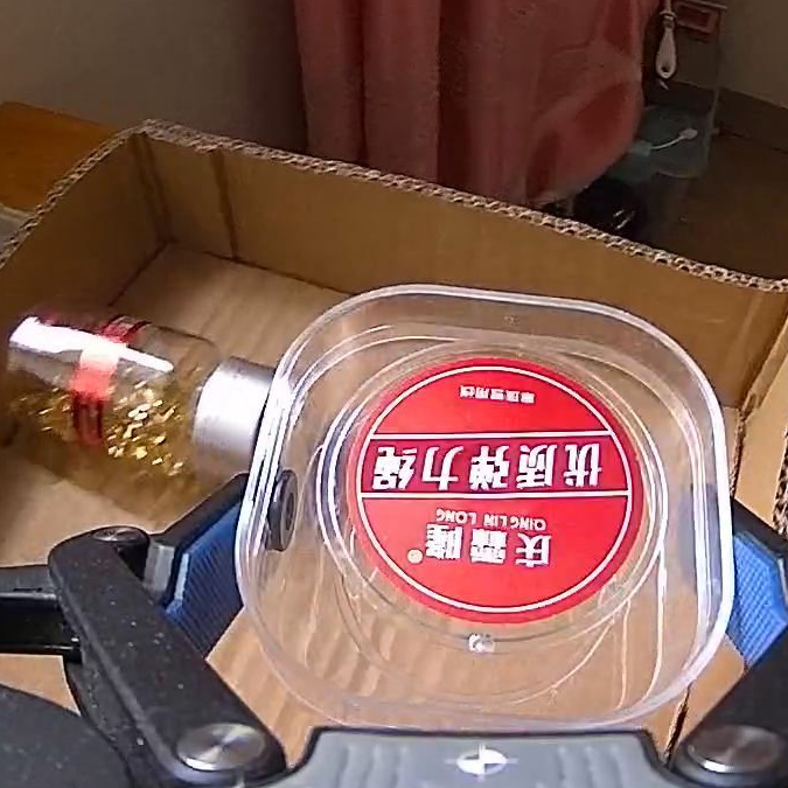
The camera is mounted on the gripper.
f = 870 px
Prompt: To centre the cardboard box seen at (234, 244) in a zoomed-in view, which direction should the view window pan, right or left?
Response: left

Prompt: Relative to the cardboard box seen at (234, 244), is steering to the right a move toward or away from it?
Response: away from

